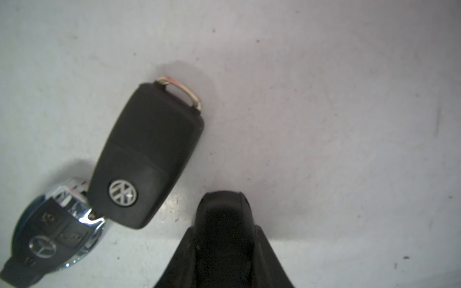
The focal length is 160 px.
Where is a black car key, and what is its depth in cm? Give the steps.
Position in the image: (157, 129)
Opposite edges: (110, 218), (182, 84)
Span in pixels = √((182 − 110)² + (218 − 84)²) = 152 px
Physical span ≈ 6.8 cm
Depth = focal length × physical span / span in pixels = 160 × 6.8 / 152 = 7.2 cm
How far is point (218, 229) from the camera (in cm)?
7.4
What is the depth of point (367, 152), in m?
0.09
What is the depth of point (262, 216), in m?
0.09
